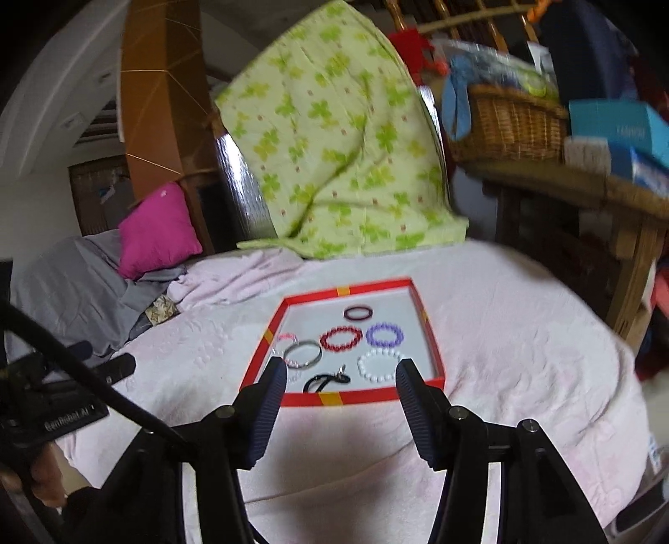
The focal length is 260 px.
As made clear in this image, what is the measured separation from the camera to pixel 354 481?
8.05 inches

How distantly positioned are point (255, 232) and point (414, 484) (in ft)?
3.93

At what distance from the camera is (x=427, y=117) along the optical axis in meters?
0.78

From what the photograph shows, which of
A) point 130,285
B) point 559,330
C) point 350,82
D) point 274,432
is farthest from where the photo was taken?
point 350,82

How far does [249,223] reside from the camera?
3.809 feet

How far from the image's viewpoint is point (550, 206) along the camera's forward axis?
0.69 metres

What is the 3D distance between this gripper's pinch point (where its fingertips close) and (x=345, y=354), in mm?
253

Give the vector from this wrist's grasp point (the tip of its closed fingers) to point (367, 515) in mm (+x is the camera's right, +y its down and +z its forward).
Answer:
(25, 168, 43)

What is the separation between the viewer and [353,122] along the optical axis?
83.4 cm

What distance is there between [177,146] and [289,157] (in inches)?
20.13

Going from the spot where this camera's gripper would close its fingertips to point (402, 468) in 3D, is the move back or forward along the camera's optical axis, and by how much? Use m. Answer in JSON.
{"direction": "forward", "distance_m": 0.078}

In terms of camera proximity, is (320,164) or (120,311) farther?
(320,164)

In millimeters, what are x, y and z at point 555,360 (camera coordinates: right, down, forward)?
(305, 91, 259)

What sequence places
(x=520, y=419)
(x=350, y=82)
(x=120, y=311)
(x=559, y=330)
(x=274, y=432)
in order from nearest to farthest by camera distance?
(x=520, y=419)
(x=274, y=432)
(x=559, y=330)
(x=120, y=311)
(x=350, y=82)

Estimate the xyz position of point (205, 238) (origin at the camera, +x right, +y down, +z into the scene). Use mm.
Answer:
(-588, -250, 1001)

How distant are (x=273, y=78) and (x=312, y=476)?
1311mm

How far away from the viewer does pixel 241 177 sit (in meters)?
1.06

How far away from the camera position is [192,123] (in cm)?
87.4

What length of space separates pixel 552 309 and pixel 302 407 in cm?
45.5

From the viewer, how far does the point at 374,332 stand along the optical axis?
1.332 ft

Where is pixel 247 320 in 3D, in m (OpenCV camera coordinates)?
(-0.204, 0.056, 0.548)

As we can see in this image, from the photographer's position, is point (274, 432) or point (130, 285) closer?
point (274, 432)

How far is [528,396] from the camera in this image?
23.1 centimetres

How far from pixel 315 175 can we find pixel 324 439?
903 mm

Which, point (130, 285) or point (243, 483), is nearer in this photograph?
point (243, 483)

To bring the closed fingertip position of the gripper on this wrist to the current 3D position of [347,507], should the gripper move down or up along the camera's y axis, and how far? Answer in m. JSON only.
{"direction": "down", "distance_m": 0.165}

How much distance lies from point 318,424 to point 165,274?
0.84 meters
